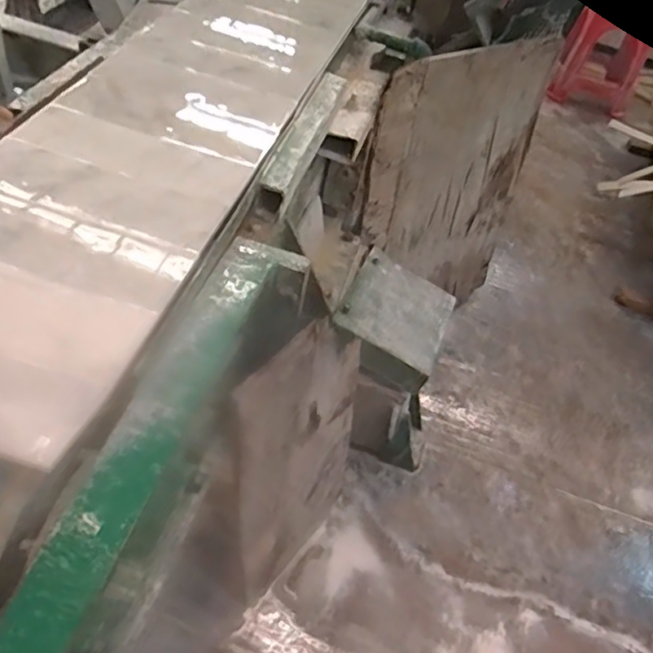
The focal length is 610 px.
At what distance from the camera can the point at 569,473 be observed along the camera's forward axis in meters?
1.44

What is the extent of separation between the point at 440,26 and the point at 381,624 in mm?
1343

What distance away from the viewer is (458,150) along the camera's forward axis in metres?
1.36

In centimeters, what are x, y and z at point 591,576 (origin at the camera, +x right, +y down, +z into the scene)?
(56.3, 53.2, 129.1)

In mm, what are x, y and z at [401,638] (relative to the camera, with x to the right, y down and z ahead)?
(144, 597, 1162)

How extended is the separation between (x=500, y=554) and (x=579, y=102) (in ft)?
6.63

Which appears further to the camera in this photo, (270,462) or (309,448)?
(309,448)

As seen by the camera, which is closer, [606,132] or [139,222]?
[139,222]

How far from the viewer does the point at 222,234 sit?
72.5cm

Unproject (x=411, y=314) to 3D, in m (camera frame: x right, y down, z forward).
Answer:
(0.175, -0.024, 1.248)

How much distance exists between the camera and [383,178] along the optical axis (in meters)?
1.27

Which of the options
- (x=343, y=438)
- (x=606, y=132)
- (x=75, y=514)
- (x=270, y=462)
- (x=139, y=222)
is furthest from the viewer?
(x=606, y=132)

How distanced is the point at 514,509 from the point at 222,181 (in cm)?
100.4

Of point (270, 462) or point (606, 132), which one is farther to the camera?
point (606, 132)

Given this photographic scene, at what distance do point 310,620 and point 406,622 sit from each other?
18.9 cm

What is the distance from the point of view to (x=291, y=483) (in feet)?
3.38

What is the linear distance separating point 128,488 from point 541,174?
2.18 meters

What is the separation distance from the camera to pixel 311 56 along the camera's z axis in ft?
3.39

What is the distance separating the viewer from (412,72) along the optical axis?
1145 millimetres

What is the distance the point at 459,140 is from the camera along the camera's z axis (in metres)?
1.34

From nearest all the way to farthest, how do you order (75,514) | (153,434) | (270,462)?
(75,514)
(153,434)
(270,462)

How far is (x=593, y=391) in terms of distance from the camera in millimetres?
1619

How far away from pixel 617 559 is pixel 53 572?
1234 mm
